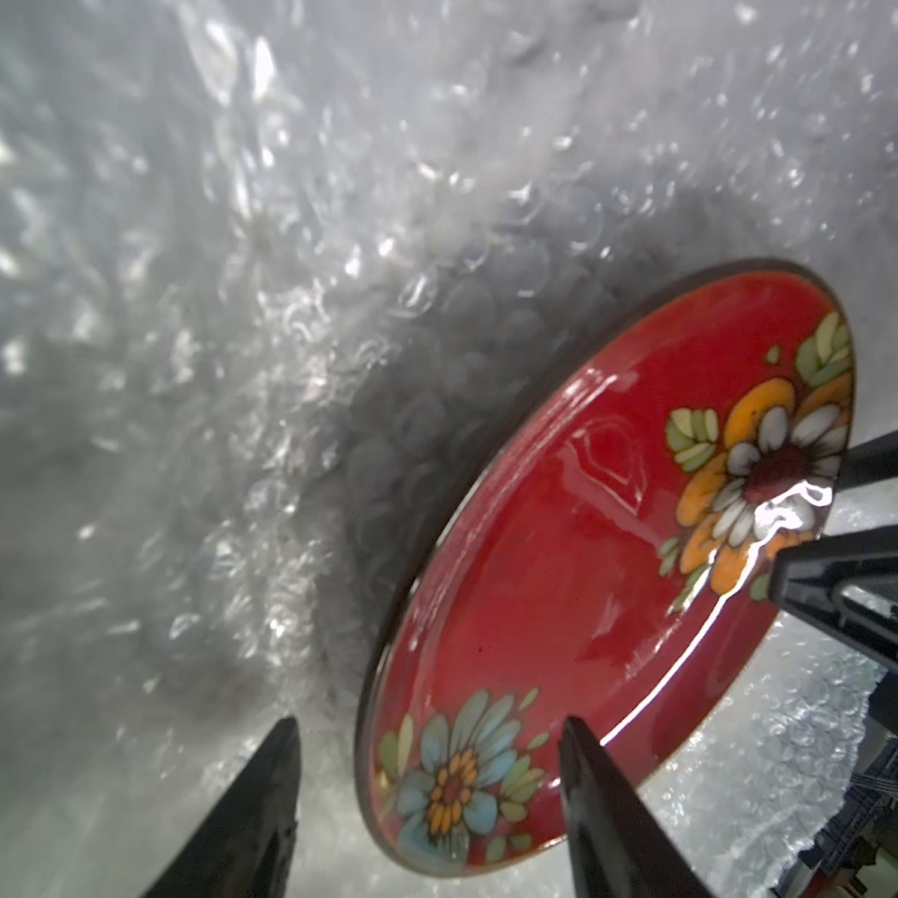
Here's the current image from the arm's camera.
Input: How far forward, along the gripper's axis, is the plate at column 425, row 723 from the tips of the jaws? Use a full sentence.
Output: Along the gripper's pointing direction, the plate at column 425, row 723 lies ahead of the fingertips by 1.2 cm.
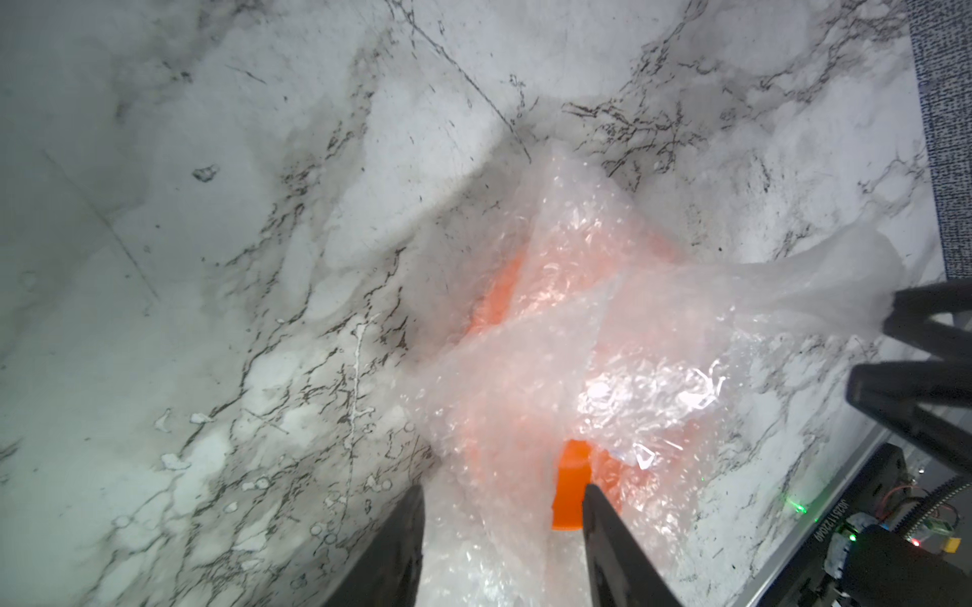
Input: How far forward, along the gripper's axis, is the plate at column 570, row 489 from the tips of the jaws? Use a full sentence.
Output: Along the gripper's pointing direction, the plate at column 570, row 489 lies ahead of the fingertips by 4.5 cm.
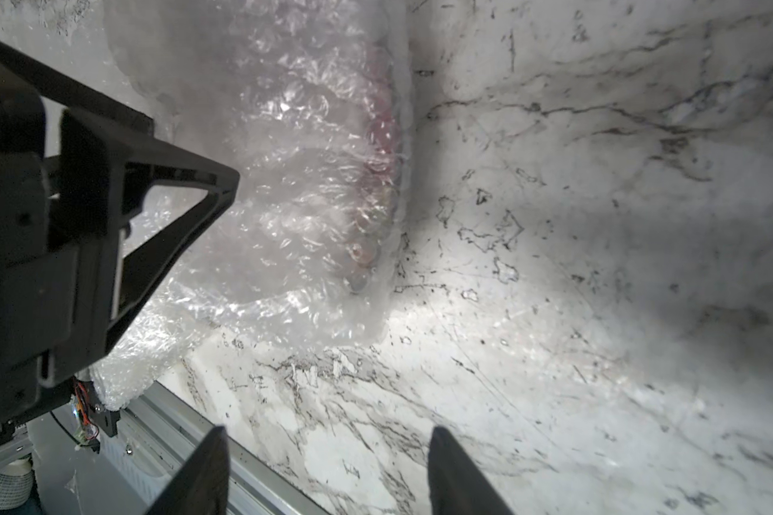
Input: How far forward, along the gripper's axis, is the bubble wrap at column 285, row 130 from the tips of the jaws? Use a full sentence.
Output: Along the gripper's pointing direction, the bubble wrap at column 285, row 130 lies ahead of the fingertips by 10.0 cm.
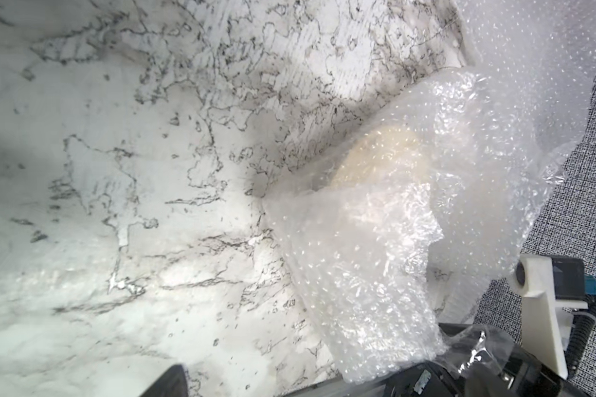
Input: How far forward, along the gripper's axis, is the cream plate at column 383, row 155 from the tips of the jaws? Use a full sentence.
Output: Along the gripper's pointing direction, the cream plate at column 383, row 155 lies ahead of the fingertips by 12.9 cm.
